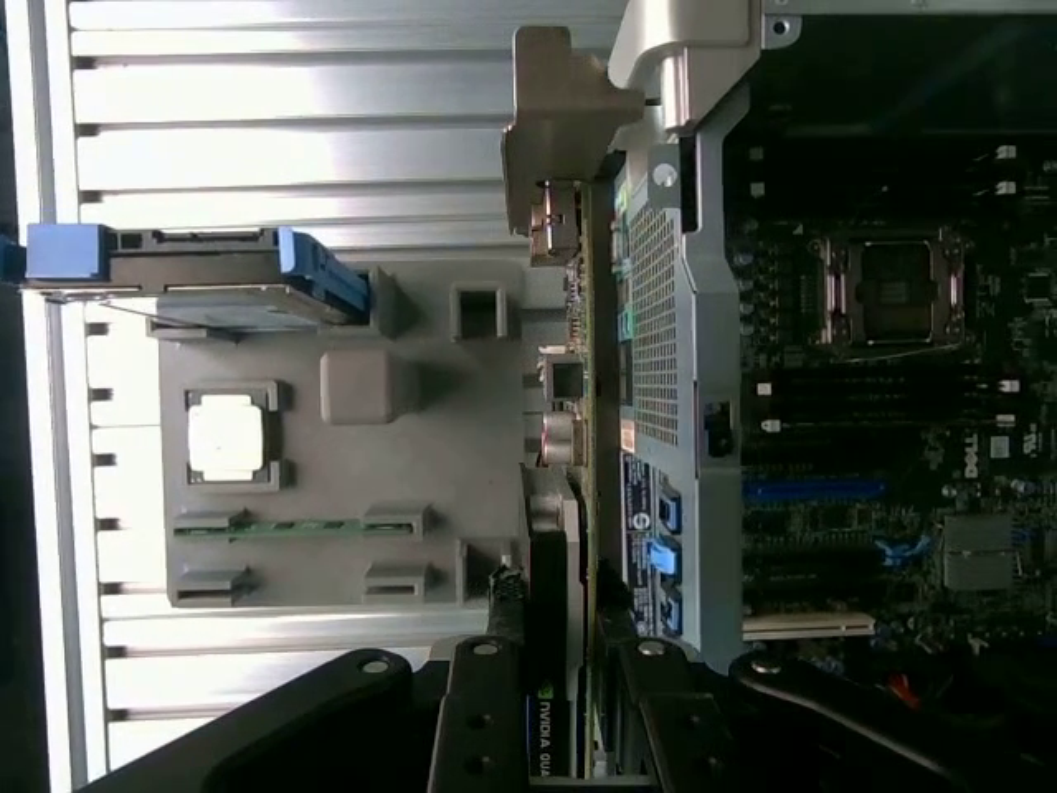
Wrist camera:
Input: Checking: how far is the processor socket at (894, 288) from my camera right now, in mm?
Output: ~385 mm
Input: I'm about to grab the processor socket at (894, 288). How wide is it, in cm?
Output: ~8.4 cm
